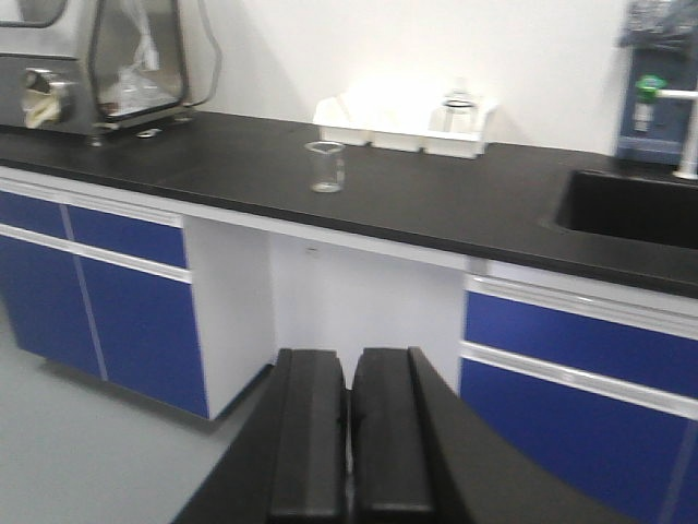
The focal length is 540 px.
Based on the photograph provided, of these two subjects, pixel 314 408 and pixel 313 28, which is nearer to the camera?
pixel 314 408

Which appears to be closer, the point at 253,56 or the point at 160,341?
the point at 160,341

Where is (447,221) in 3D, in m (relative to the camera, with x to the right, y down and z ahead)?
(0.187, -0.045, 1.015)

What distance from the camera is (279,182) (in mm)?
1211

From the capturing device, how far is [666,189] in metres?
1.211

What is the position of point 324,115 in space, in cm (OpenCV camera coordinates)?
(-6.9, -37.4, 154.9)

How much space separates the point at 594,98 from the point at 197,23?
1.274 metres

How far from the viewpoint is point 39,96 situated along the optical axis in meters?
1.448

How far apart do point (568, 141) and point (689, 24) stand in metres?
0.386

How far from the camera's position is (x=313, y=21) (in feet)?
5.431

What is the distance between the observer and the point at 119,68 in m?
1.544

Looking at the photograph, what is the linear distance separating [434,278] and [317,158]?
0.461 metres

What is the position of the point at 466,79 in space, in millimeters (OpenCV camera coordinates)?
(335, -473, 1538)

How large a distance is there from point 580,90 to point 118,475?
5.115 feet

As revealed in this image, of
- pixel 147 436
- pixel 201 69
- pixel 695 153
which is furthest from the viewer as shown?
pixel 201 69

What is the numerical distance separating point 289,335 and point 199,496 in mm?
1618

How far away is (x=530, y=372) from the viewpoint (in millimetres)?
965

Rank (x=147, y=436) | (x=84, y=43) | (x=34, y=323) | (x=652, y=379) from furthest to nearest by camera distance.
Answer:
1. (x=34, y=323)
2. (x=147, y=436)
3. (x=84, y=43)
4. (x=652, y=379)

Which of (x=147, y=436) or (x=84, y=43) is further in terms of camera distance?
(x=147, y=436)

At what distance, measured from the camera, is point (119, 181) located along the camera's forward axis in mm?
1230

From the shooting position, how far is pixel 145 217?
125.9 cm

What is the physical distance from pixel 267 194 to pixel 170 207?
22.9 centimetres

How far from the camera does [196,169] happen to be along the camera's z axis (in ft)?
4.265
